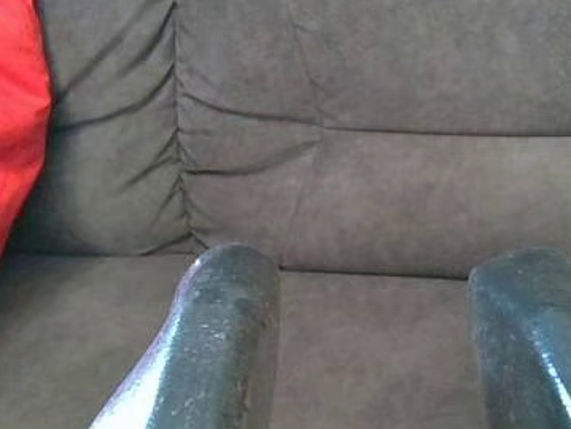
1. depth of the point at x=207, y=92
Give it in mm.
584
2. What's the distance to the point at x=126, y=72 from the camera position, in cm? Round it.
60
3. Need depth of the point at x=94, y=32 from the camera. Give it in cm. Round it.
60
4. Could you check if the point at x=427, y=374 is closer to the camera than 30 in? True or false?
True.
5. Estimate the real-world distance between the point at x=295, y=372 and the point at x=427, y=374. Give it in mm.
96
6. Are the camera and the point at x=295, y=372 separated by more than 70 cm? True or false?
False.
